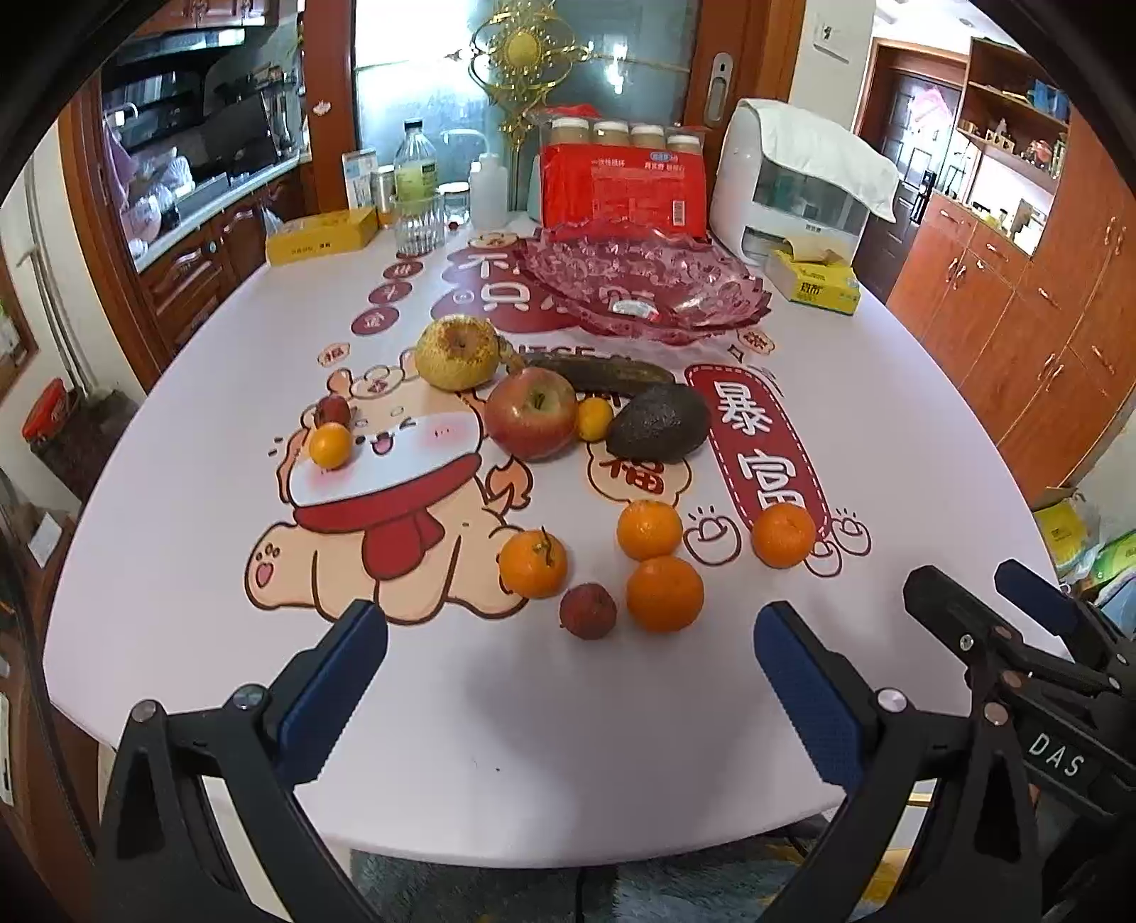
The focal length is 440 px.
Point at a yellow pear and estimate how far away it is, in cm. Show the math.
Position in the image: (459, 351)
Opposite edges: (433, 387), (485, 319)
Span in the image = sqrt((485 - 433)^2 + (387 - 319)^2) = 86 px
Actual span ≈ 7.0 cm
Depth = focal length * actual span / span in the image = 440 * 7.0 / 86 = 35.8 cm
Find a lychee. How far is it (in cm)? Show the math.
Position in the image: (588, 612)
Opposite edges: (559, 611), (617, 611)
Span in the image = 617 - 559 = 58 px
Actual span ≈ 3.2 cm
Depth = focal length * actual span / span in the image = 440 * 3.2 / 58 = 24.3 cm
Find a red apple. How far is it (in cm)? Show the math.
Position in the image: (531, 424)
Opposite edges: (531, 366), (531, 461)
Span in the image = 461 - 366 = 95 px
Actual span ≈ 6.5 cm
Depth = focal length * actual span / span in the image = 440 * 6.5 / 95 = 30.1 cm
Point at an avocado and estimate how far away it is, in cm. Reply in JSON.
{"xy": [658, 424], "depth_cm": 30.1}
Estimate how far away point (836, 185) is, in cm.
47.9
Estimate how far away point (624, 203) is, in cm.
55.3
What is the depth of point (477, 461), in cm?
31.6
